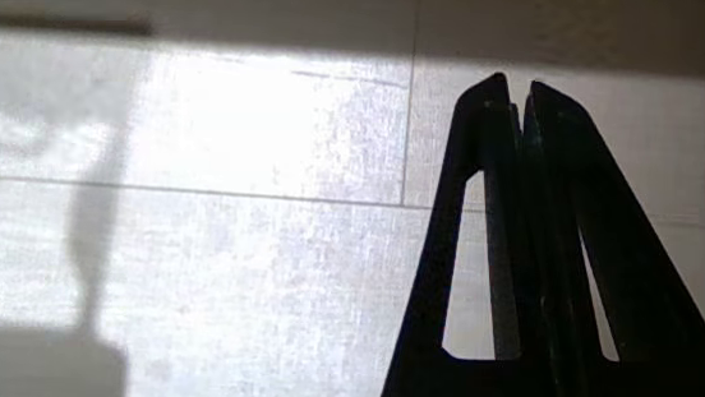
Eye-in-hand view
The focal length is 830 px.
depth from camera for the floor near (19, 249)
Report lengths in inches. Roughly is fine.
Estimated at 27 inches.
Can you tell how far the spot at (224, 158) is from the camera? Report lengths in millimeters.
I'd estimate 674 millimeters.
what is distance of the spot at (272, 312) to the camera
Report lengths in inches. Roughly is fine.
About 26 inches.
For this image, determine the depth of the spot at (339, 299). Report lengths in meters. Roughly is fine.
0.65 meters, roughly.
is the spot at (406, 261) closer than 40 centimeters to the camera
no
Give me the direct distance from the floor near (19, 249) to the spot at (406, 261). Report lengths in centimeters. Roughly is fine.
roughly 30 centimeters
